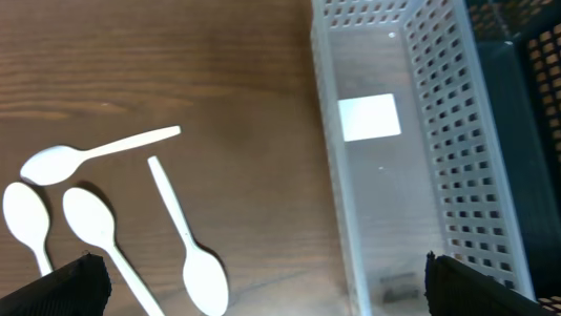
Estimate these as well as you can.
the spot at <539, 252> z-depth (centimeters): 35.1
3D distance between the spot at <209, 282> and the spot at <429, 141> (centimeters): 26.2
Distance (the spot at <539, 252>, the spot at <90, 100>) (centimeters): 48.5
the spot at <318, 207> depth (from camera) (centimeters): 34.9
